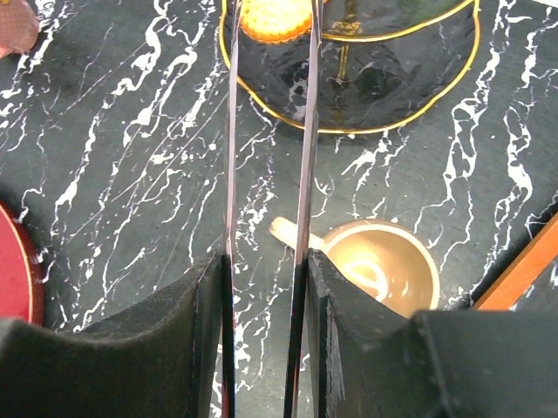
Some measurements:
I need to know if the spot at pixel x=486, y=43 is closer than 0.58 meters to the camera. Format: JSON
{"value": true}

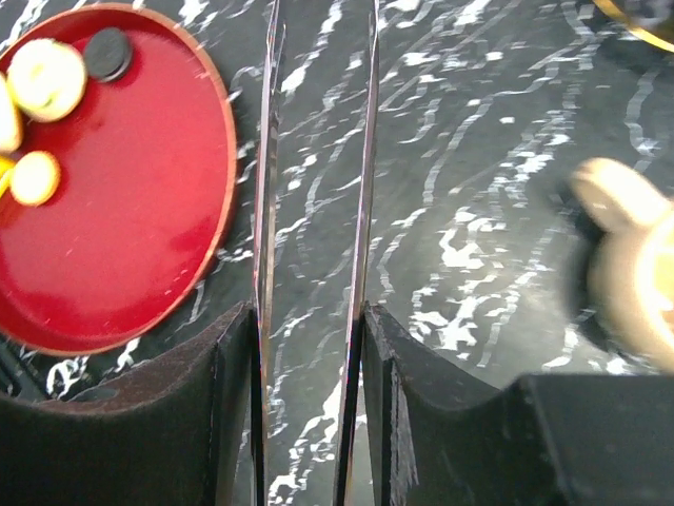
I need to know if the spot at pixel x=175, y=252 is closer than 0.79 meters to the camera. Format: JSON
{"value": true}

